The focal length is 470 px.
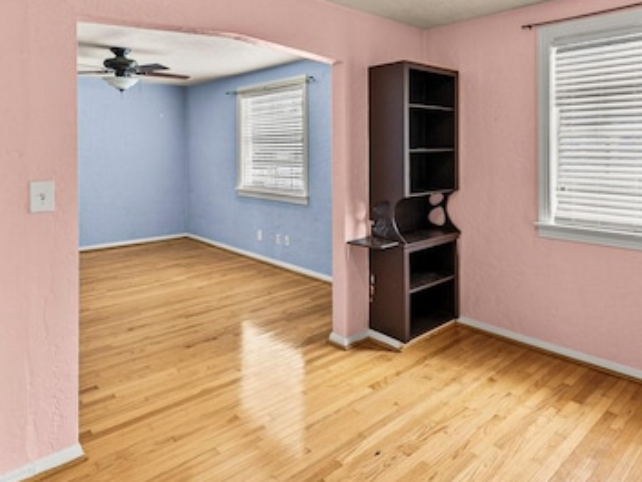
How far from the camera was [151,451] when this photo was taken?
244cm

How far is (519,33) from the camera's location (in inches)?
119

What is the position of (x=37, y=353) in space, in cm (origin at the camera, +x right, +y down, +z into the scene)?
(-121, 46, 228)

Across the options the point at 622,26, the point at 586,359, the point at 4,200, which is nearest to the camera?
the point at 4,200

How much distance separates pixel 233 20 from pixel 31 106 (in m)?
1.10

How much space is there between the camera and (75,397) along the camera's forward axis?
94.7 inches

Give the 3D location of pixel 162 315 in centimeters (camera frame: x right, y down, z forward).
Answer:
(-130, 59, 427)

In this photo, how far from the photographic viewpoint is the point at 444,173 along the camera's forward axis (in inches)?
143

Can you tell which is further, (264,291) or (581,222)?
(264,291)

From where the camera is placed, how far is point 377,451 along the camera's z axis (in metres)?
2.33

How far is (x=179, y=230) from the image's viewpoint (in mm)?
7753

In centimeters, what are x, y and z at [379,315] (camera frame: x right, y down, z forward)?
(45, 52, 353)

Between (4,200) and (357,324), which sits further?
(357,324)

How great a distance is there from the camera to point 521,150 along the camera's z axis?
3154mm

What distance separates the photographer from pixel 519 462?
85.9 inches

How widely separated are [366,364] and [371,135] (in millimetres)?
1574

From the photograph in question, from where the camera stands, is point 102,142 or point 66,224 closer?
point 66,224

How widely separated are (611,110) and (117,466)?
3228 millimetres

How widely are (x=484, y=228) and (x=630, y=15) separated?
171cm

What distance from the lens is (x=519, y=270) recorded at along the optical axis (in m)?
3.31

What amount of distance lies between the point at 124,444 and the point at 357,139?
220 centimetres

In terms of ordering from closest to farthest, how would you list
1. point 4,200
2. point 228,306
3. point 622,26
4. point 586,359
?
1. point 4,200
2. point 622,26
3. point 586,359
4. point 228,306

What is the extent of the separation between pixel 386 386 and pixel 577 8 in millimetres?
2648
